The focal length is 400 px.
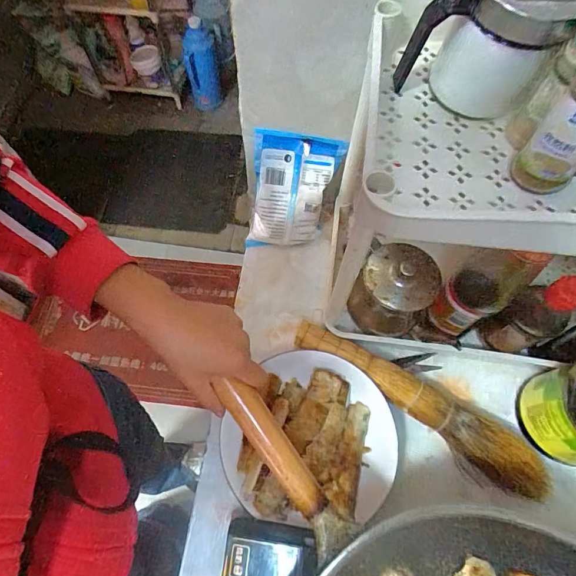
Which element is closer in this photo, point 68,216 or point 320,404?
point 68,216

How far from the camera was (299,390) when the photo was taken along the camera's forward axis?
0.479 m

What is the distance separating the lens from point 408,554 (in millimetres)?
364

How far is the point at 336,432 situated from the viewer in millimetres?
443

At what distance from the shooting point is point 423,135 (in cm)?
32.8

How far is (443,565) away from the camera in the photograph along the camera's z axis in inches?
14.70

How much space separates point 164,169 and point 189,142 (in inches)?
3.61

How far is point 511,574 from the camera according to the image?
14.37 inches

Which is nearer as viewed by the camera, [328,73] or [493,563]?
[493,563]

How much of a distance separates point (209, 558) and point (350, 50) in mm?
554

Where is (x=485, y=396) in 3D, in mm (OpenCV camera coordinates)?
(237, 131, 504)

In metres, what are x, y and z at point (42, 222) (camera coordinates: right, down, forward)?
(-0.193, -0.051, 0.295)

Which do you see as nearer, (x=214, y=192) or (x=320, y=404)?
(x=320, y=404)

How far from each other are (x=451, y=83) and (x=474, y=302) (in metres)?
0.229

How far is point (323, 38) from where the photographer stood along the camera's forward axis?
390 millimetres

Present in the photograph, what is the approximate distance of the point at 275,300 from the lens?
0.557 metres

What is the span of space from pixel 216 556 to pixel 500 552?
278 millimetres

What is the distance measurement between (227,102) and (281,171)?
0.359 feet

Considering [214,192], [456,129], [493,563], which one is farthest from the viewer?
[214,192]

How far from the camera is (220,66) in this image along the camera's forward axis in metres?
0.443

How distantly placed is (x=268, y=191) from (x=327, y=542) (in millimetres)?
399

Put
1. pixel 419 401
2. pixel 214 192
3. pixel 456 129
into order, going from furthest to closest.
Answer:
pixel 214 192, pixel 419 401, pixel 456 129

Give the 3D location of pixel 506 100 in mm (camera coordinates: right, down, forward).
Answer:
(166, -144, 314)
